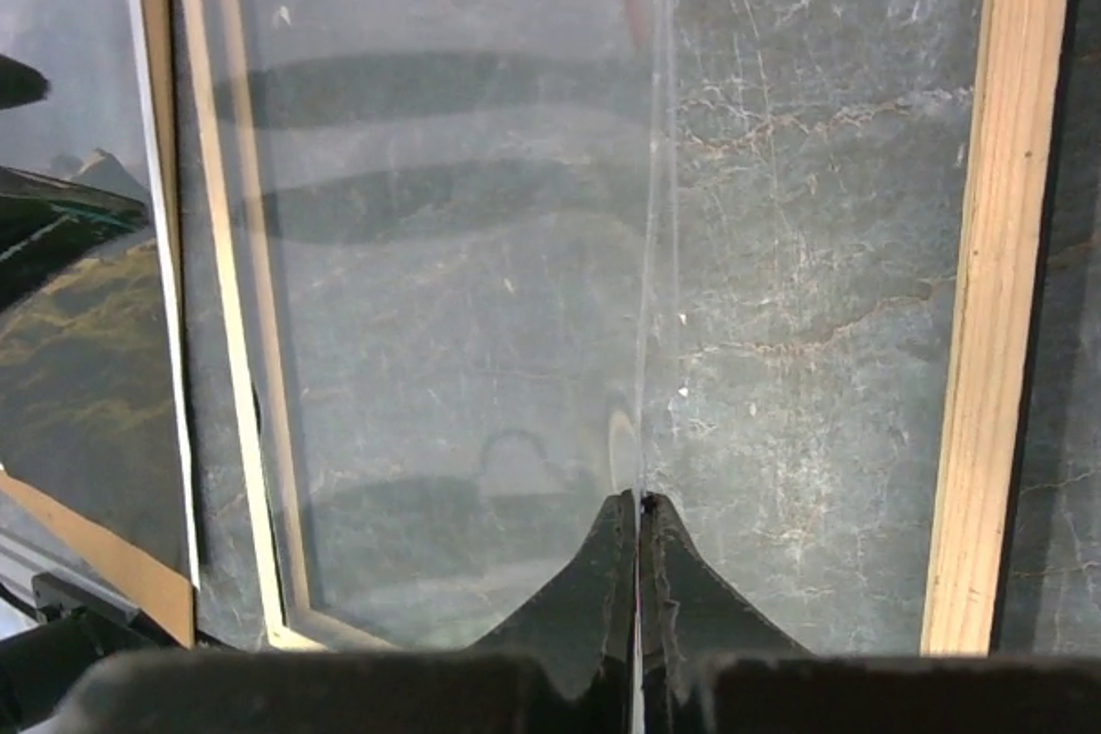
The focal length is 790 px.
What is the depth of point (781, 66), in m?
0.217
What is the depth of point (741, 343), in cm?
24.2
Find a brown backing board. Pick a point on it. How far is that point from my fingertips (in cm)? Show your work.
Where the fingertips would meet: pixel (639, 510), depth ≈ 15.0 cm
Brown backing board: pixel (990, 286), depth ≈ 19.6 cm
Forward = object depth - fingertip depth = 19.6 - 15.0 = 4.6 cm
Right of the fingertips ≈ 8.7 cm
Down from the fingertips ≈ -5.0 cm
Distance = sqrt(forward^2 + right^2 + down^2) = sqrt(4.6^2 + 8.7^2 + (-5.0)^2) = 11.0 cm
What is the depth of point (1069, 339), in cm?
19.4
